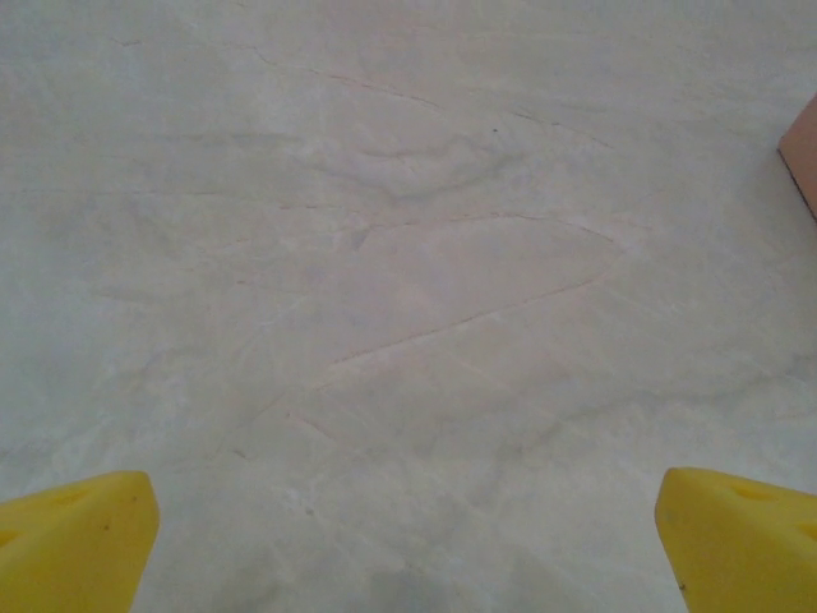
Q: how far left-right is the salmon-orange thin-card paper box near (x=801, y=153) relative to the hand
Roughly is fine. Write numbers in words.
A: seventeen centimetres to the right
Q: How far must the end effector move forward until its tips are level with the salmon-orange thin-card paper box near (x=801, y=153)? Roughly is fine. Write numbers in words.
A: fifteen centimetres
